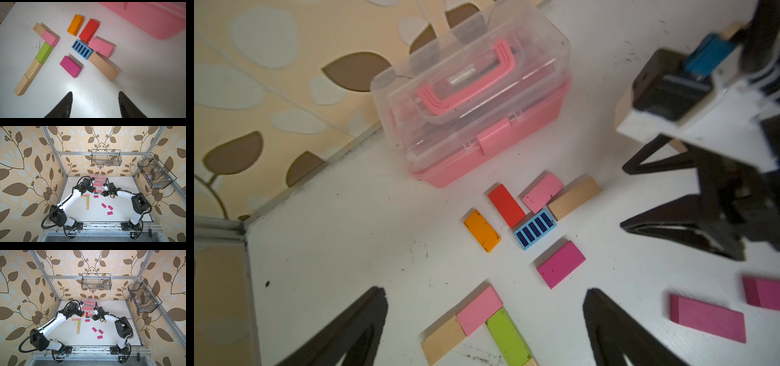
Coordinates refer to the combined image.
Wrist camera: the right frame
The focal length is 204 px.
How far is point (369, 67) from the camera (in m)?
0.371
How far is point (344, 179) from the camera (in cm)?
40.5
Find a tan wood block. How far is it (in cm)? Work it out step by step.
Location: (574, 198)
Edges: (551, 212), (595, 181)
Span in pixels = sqrt((595 - 551)**2 + (212 - 181)**2) = 54 px
Real span ~ 7.6 cm
Depth = focal length * real span / span in pixels = 204 * 7.6 / 54 = 28.7 cm
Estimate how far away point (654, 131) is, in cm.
15.4
